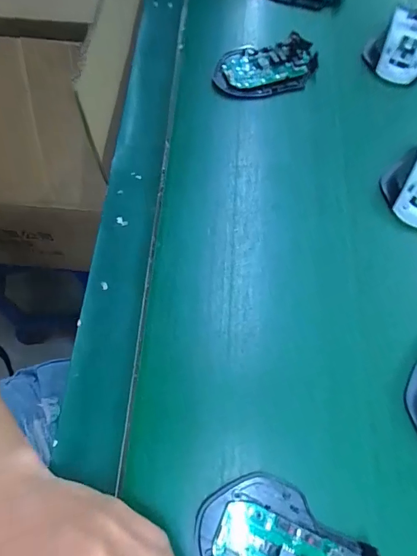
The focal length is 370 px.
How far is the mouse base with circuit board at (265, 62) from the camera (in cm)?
39.9
